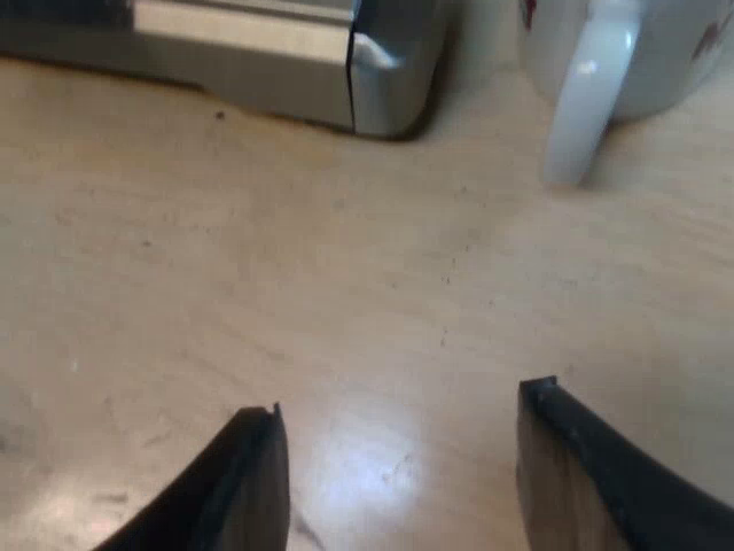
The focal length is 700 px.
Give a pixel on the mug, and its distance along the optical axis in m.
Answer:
(642, 57), 0.239 m

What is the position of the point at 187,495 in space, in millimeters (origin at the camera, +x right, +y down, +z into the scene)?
(-24, 26, 88)

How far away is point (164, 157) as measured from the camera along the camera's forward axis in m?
0.315

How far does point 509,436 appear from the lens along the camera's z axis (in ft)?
0.874

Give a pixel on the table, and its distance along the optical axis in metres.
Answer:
(344, 288), 0.289 metres

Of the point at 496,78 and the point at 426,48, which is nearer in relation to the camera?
the point at 426,48

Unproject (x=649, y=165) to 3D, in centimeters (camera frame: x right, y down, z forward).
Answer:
(10.9, -4.9, 28.3)

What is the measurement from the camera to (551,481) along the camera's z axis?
0.338 ft

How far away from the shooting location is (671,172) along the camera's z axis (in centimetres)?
28.1

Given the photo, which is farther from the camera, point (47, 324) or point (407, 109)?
point (47, 324)

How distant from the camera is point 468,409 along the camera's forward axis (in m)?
0.271

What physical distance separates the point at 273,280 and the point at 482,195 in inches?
3.70

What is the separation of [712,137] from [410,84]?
0.406 ft

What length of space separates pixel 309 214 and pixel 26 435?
0.490 ft

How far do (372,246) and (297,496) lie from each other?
0.342 ft

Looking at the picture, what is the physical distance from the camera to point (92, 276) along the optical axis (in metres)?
0.306

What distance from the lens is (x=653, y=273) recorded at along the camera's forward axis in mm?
273

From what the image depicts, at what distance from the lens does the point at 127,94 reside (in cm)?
32.4

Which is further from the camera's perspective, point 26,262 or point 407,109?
point 26,262
